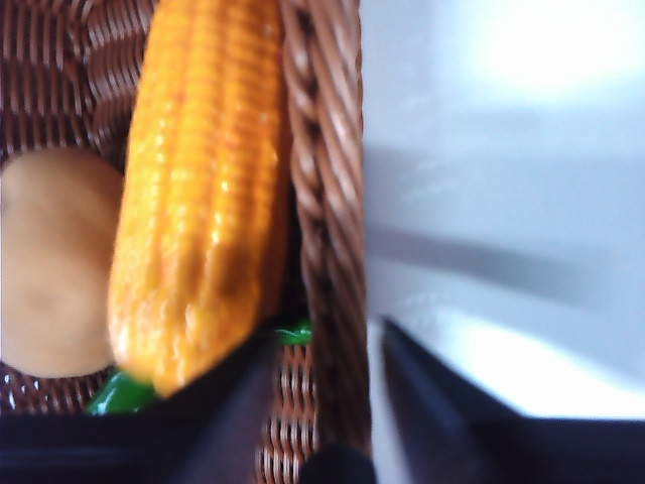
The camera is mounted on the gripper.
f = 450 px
delta to the cucumber at 120,395 (gripper frame): Left by 7.4 centimeters, then down by 3.5 centimeters, then forward by 2.4 centimeters
